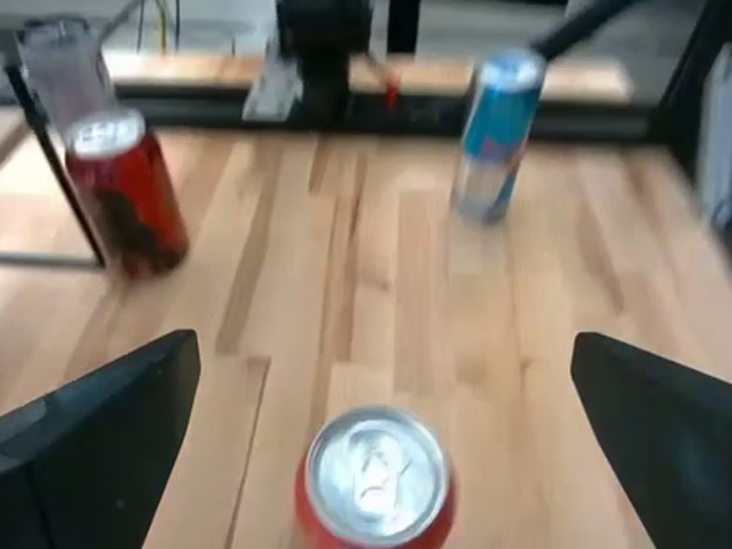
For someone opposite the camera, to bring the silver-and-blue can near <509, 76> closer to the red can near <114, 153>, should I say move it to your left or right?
right
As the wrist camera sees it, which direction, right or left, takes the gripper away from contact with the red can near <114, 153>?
right
